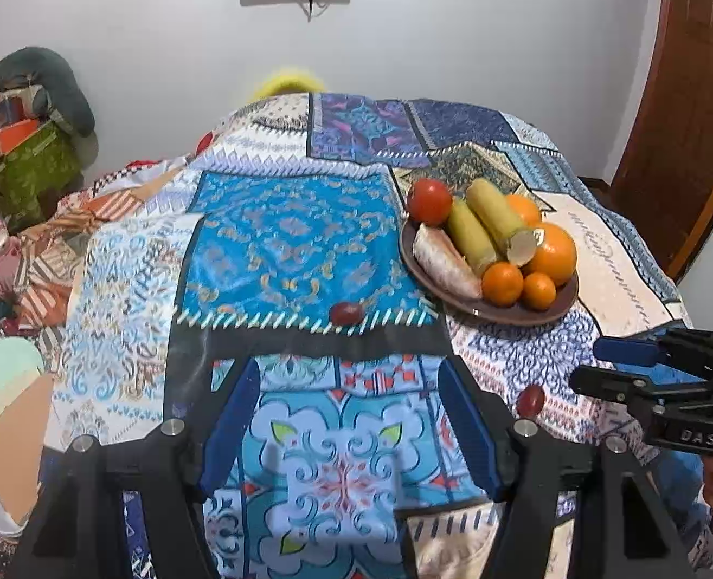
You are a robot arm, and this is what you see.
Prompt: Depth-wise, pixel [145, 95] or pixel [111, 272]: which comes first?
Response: pixel [111, 272]

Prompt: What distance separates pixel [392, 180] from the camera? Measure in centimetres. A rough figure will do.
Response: 44

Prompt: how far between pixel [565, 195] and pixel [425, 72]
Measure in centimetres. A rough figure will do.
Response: 104

